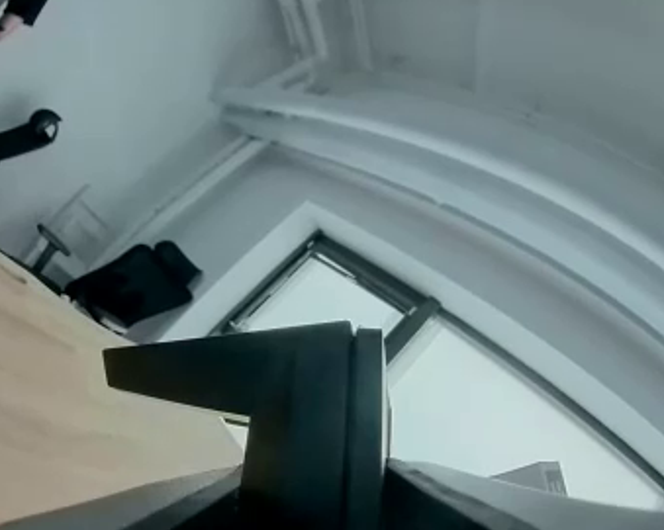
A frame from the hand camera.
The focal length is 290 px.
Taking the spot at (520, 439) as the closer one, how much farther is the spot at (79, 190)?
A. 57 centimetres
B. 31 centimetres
A.
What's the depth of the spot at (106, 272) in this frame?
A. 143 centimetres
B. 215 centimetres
A.
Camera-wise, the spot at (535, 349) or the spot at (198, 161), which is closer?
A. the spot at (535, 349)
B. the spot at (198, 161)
A.
